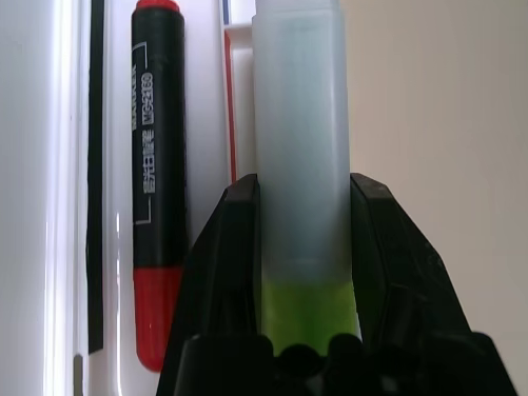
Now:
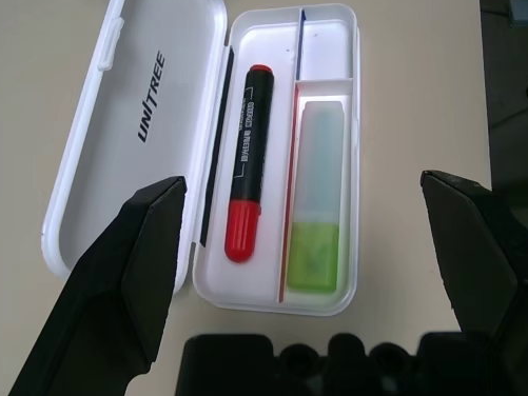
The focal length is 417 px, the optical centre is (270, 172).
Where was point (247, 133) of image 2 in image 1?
[147, 136]
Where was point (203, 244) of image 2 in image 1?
[98, 349]
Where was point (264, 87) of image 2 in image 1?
[167, 42]
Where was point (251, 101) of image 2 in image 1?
[147, 72]
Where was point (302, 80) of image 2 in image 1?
[235, 24]
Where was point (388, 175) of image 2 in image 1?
[398, 186]
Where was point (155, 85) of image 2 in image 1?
out of view
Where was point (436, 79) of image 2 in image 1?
[459, 8]
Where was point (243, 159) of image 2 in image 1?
[148, 188]
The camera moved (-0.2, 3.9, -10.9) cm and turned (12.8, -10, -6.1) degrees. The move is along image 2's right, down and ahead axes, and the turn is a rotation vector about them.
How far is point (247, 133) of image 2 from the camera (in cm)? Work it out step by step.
Same point in image 1: (147, 136)
Lens distortion: small
Corrected for the turn = (147, 136) rotated by (-12.8, 10, 6.1) degrees = (222, 221)
Disparity in y = 221 - 133 = 88 px
Pixels from centre = 221 - 172 = 49 px
Depth = (focal length × move down - pixels from centre × move ahead) / disparity = (417 × 3.9 - 49 × (-10.9)) / 88 = (1626.3 - (-534.1)) / 88 = 2160.4 / 88 = 24.6 cm
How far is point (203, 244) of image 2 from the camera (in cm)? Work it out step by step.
Same point in image 1: (98, 349)
Lens distortion: small
Corrected for the turn = (98, 349) rotated by (-12.8, 10, 6.1) degrees = (139, 439)
Disparity in y = 439 - 244 = 195 px
Pixels from centre = 439 - 172 = 267 px
Depth = (focal length × move down - pixels from centre × move ahead) / disparity = (417 × 3.9 - 267 × (-10.9)) / 195 = (1626.3 - (-2910.3)) / 195 = 4536.6 / 195 = 23.3 cm
